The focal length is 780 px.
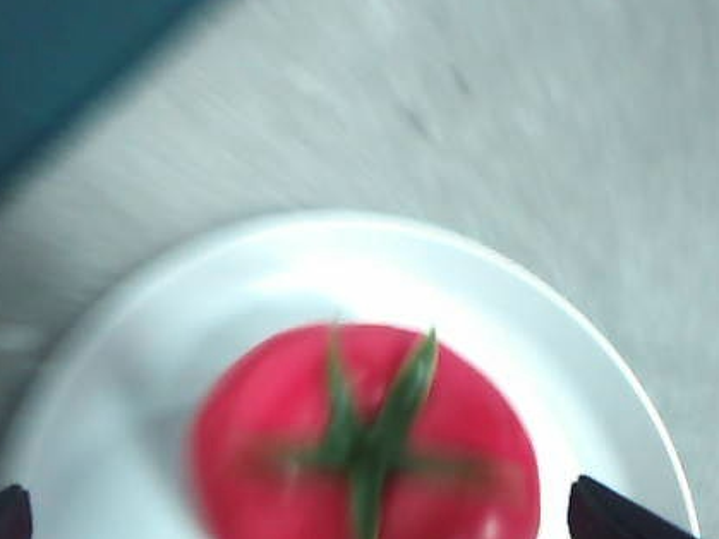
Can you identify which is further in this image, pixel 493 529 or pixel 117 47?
pixel 117 47

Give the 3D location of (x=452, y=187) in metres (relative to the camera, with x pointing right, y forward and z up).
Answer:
(0.031, 0.265, 0.027)

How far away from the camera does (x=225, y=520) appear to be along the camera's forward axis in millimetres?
165

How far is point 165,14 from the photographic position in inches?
10.29

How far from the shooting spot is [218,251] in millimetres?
226

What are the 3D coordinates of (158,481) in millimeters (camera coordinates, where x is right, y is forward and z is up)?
(-56, 211, -59)

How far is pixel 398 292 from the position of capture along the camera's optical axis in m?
0.24

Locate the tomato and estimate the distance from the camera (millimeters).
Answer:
(369, 479), 162 millimeters

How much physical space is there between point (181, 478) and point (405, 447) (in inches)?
3.10

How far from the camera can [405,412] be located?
16.8 centimetres

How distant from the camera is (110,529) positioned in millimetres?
203

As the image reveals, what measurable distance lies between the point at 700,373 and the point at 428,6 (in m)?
0.16

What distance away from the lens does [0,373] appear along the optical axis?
21.5 centimetres

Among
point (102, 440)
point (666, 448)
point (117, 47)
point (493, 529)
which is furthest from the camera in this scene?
point (117, 47)

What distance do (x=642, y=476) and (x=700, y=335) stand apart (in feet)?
0.19

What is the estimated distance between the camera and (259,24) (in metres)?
0.27

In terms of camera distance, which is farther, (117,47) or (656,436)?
(117,47)

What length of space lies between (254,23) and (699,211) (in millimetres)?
167
